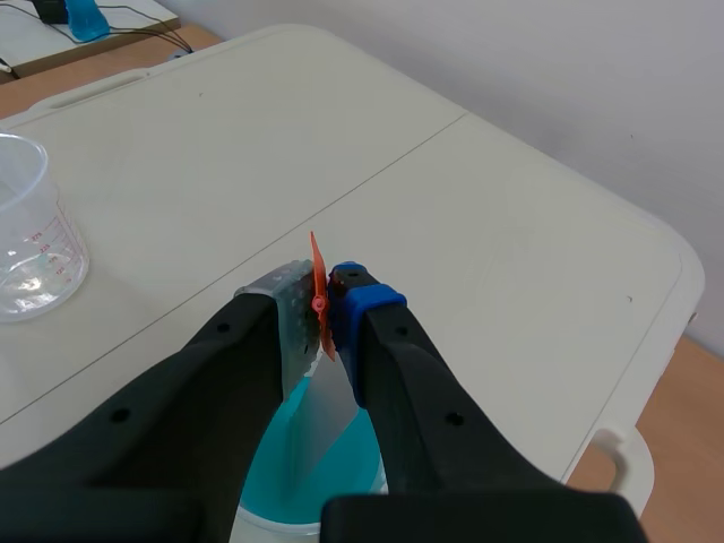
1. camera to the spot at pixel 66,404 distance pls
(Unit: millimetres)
256 mm
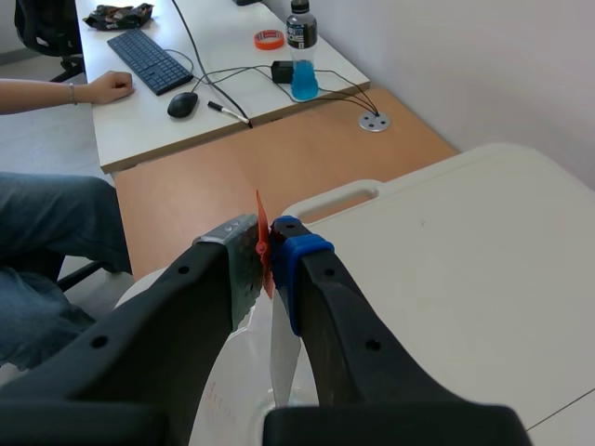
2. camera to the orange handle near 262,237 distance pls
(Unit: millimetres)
125 mm
